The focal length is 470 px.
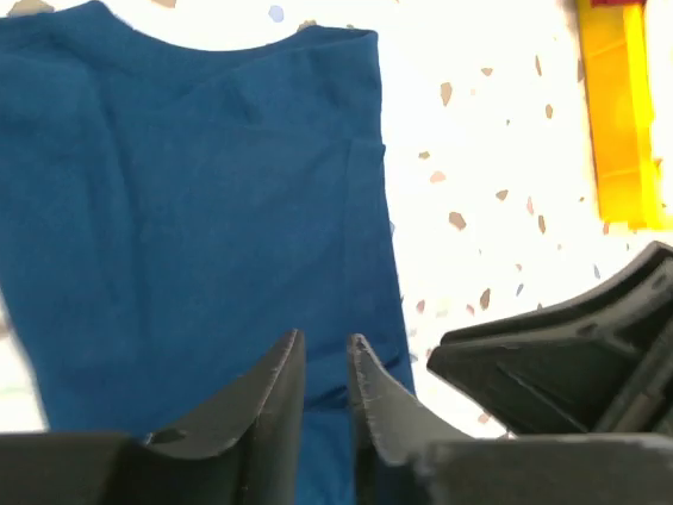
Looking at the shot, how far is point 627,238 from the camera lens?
51.2cm

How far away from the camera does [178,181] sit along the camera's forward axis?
0.821 feet

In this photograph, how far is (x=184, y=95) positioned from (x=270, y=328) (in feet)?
0.449

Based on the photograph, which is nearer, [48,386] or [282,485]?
[282,485]

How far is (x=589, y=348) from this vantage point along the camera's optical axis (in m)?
0.192

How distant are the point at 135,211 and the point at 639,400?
0.244m

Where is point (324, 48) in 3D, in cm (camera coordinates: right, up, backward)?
(-0.8, 13.3, -30.5)

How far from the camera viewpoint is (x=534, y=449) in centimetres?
3.2

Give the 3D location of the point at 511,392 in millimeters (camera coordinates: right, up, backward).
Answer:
(83, -67, -216)

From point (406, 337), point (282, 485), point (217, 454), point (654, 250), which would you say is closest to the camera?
point (217, 454)

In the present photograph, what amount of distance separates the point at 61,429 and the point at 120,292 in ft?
0.225

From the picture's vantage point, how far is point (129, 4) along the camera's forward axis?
248 mm

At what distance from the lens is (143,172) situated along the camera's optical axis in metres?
0.242

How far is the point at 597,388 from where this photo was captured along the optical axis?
0.194 m

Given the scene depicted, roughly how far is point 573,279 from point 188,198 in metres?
0.376

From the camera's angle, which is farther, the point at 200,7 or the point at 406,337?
the point at 406,337

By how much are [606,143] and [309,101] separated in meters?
0.340

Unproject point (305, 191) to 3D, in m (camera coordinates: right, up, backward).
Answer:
(-0.019, 0.038, -0.288)

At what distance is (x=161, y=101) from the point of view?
0.248 metres

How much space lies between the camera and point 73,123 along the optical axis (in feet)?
0.739

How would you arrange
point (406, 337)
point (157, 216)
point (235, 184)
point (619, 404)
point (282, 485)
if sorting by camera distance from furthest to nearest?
1. point (406, 337)
2. point (235, 184)
3. point (157, 216)
4. point (619, 404)
5. point (282, 485)

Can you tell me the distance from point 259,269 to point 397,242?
0.111 metres

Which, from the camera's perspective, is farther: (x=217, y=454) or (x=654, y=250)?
(x=654, y=250)
